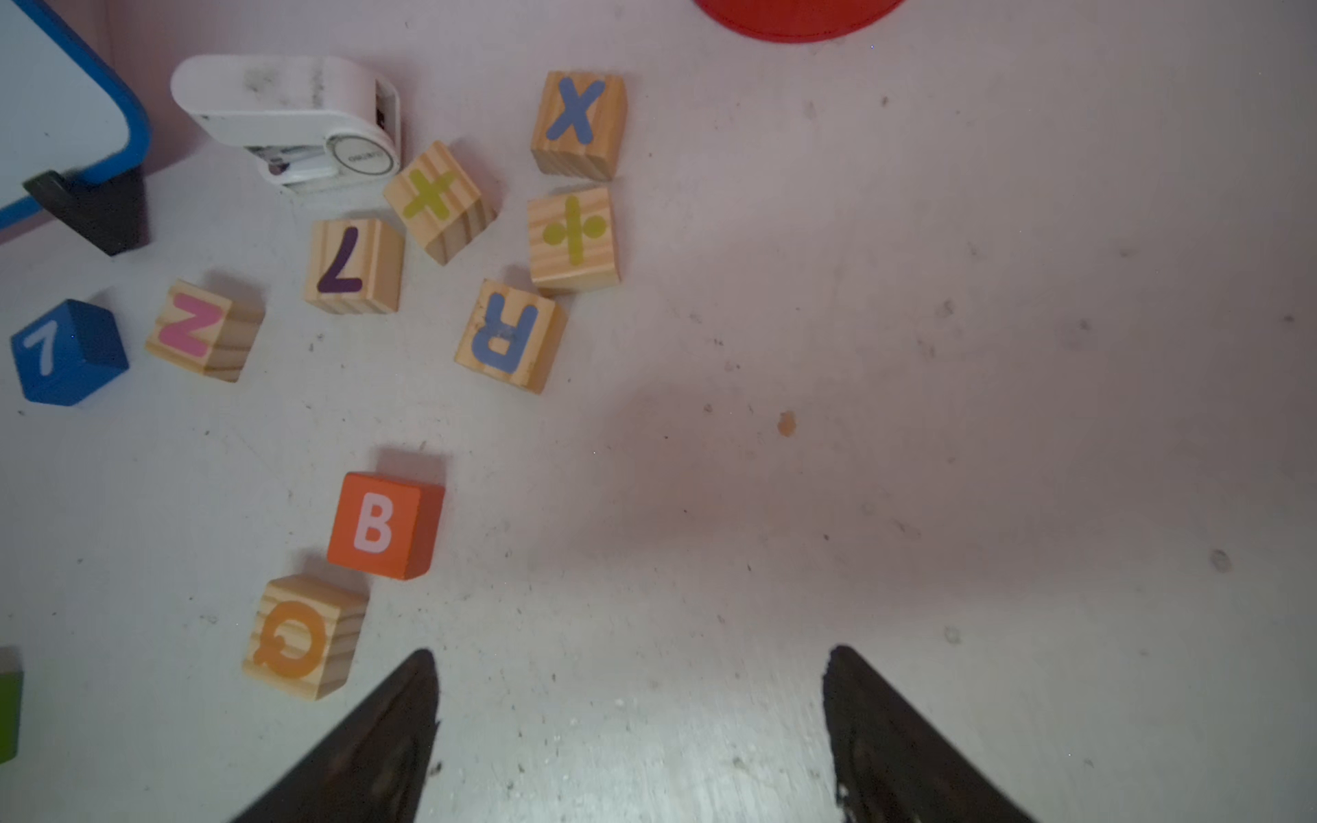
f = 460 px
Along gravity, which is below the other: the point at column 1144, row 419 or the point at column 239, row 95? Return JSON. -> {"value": "point at column 1144, row 419"}
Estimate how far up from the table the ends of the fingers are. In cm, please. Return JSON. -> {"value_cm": 6.3}
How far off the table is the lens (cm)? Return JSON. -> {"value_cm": 16.4}
